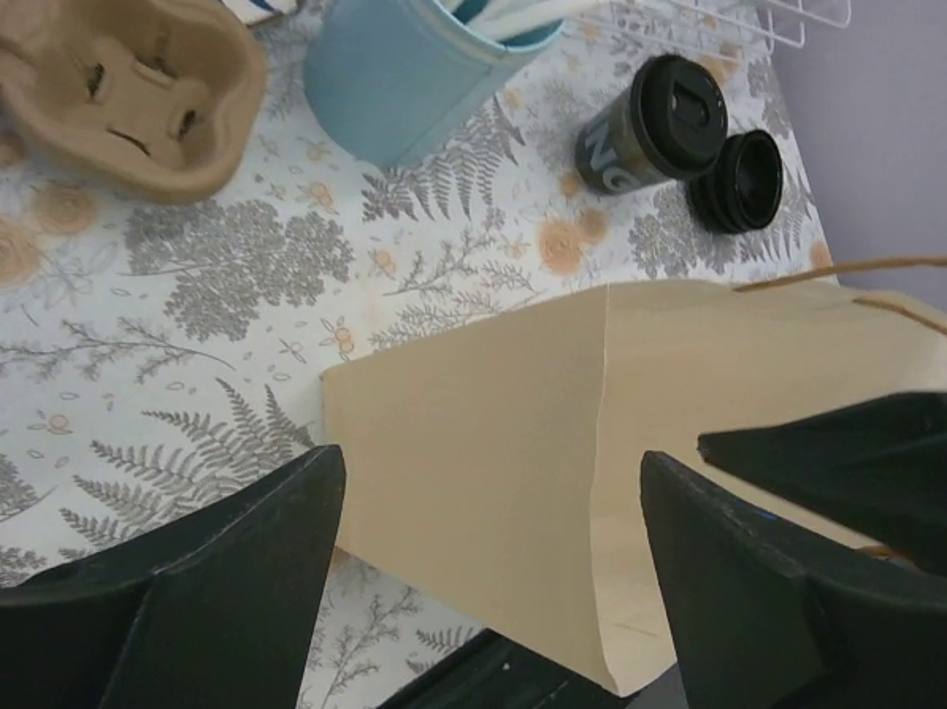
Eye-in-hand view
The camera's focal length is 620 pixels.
- Would nudging the black-lidded coffee cup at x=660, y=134 a little to the left in the camera's view make the gap between the black-lidded coffee cup and the gripper smaller or larger?
A: smaller
B: larger
- A: smaller
- To make more packing room between the gripper and the black-lidded coffee cup, which direction should the black-lidded coffee cup be pushed, as seen from the camera, right or left?
A: left
B: right
- B: right
